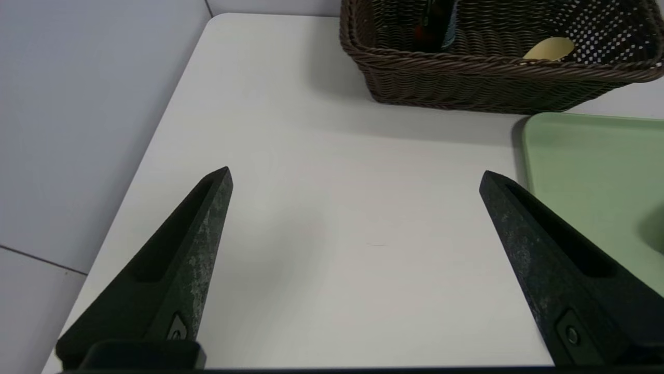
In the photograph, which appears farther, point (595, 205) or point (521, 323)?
point (595, 205)

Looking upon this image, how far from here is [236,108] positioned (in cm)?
41.6

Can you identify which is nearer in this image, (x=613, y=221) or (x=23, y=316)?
(x=23, y=316)

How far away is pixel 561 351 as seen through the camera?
81mm

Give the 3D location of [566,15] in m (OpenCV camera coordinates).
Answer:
(0.288, -0.213, 0.406)

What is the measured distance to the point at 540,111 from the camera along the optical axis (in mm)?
377

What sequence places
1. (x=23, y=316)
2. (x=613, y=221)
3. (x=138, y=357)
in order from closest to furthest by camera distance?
1. (x=138, y=357)
2. (x=23, y=316)
3. (x=613, y=221)

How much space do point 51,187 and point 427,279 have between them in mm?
346

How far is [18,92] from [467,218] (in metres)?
0.399

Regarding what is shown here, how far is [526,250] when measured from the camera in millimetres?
95

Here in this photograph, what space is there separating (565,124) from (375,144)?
0.216 metres

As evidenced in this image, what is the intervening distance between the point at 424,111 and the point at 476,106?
0.194 feet

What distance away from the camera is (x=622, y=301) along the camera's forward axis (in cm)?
6.9

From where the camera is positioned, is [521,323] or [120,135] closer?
[521,323]

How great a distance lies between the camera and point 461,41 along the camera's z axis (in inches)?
17.22

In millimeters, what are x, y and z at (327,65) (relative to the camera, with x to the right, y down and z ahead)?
(-6, -165, 445)

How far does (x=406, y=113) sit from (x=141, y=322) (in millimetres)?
377

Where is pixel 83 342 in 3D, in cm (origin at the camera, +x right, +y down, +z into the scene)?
(-4.5, 2.8, 6.1)

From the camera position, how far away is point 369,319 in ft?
0.958

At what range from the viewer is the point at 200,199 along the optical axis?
10.3cm

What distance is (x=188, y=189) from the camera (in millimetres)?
364

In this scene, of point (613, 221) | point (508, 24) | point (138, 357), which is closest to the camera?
point (138, 357)
